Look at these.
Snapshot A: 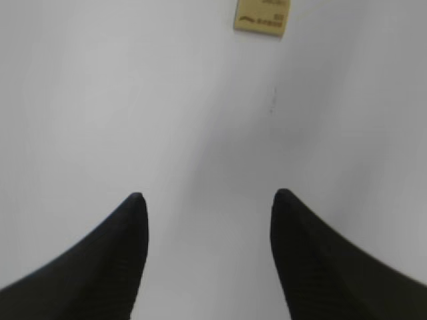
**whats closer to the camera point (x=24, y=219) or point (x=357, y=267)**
point (x=357, y=267)

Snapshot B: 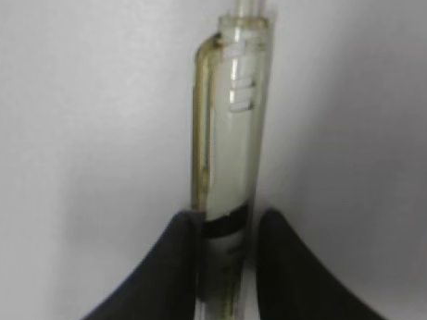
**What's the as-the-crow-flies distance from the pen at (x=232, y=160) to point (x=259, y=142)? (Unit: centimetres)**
roughly 0.8 cm

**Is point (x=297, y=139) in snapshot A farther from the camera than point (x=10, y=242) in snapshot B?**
yes

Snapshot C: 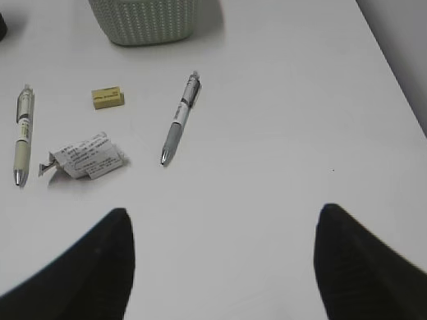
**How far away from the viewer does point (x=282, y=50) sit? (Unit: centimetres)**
roughly 52.9 cm

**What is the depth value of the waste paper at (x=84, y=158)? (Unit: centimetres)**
roughly 38.8 cm

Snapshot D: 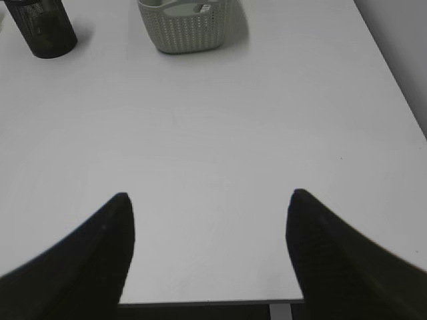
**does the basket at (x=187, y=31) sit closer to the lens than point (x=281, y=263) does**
no

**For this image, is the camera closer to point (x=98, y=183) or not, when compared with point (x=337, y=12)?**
yes

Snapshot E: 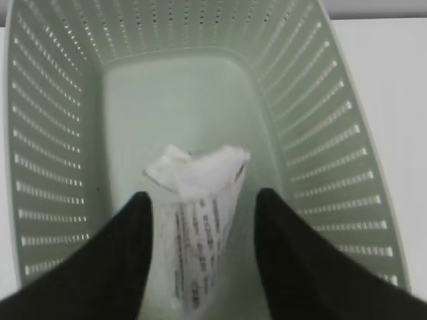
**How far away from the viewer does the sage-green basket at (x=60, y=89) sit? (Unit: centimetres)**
roughly 18.8 cm

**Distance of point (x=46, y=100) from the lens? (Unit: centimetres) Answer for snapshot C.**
roughly 48.0 cm

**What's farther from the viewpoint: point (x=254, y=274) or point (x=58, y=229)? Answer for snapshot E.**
point (x=254, y=274)

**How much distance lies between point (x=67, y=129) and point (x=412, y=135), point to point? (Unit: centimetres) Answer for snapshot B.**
roughly 7.9 cm

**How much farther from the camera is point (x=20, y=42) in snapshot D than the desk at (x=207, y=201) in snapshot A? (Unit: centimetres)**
34.1 cm

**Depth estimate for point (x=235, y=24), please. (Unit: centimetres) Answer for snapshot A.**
roughly 21.3 cm

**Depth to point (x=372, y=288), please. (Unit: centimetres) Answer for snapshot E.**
roughly 7.0 cm

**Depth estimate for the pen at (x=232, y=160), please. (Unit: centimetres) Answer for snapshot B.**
roughly 10.1 cm

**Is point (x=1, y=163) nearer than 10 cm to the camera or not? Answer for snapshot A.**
no

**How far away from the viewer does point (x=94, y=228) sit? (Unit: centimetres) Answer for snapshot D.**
roughly 9.1 cm

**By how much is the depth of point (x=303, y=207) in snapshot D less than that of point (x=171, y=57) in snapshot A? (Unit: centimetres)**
11.3 cm

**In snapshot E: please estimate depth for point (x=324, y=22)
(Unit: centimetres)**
roughly 17.5 cm

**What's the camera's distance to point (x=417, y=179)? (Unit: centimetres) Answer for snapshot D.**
roughly 37.7 cm

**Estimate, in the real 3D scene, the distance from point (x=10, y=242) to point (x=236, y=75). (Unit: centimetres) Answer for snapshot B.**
roughly 7.7 cm

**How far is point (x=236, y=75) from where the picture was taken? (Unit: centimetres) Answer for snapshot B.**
roughly 9.3 cm

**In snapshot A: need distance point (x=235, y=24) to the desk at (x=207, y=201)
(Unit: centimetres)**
roughly 12.4 cm

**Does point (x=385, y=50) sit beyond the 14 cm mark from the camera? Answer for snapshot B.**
no

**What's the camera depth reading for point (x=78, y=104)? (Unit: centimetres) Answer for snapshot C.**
roughly 47.5 cm

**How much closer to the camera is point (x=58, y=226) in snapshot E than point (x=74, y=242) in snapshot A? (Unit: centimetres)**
6.9 cm

